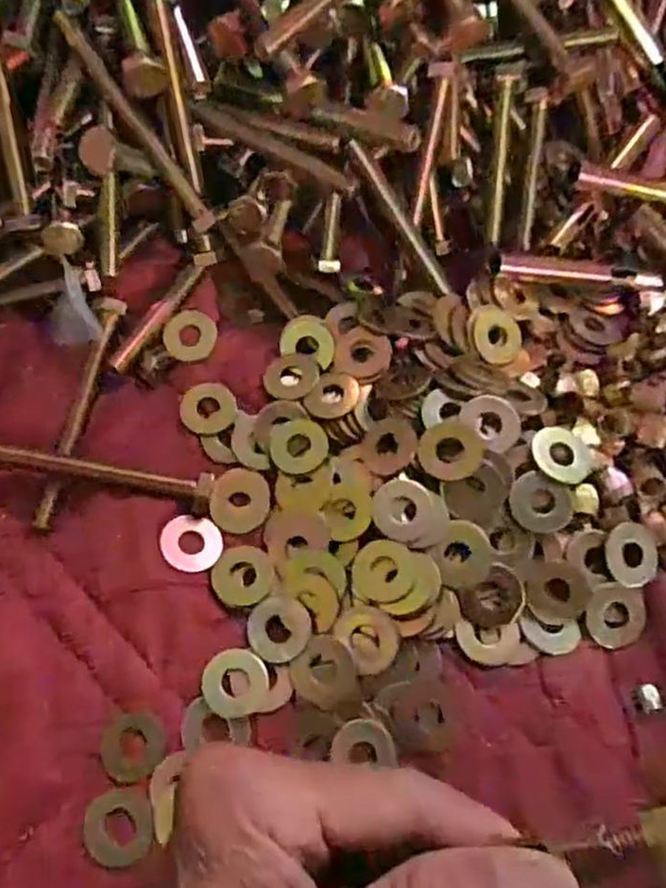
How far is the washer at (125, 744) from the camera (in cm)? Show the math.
Opposite edges: (134, 712), (134, 783)
Real size ≈ 2.5 cm
Apparent size = 783 − 712 = 71 px
Focal length ≈ 710 px
Depth = focal length × real size ÷ apparent size = 710 × 2.5 ÷ 71 = 25.0 cm
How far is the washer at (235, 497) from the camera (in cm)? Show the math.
Opposite edges: (239, 467), (239, 534)
Real size ≈ 2.8 cm
Apparent size = 534 − 467 = 67 px
Depth = focal length × real size ÷ apparent size = 710 × 2.8 ÷ 67 = 29.7 cm
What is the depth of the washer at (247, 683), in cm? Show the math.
Opposite edges: (235, 648), (235, 718)
Real size ≈ 2.6 cm
Apparent size = 718 − 648 = 70 px
Depth = focal length × real size ÷ apparent size = 710 × 2.6 ÷ 70 = 26.4 cm
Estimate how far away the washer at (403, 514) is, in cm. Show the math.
Opposite edges: (372, 511), (441, 511)
Real size ≈ 2.8 cm
Apparent size = 441 − 372 = 69 px
Depth = focal length × real size ÷ apparent size = 710 × 2.8 ÷ 69 = 28.8 cm
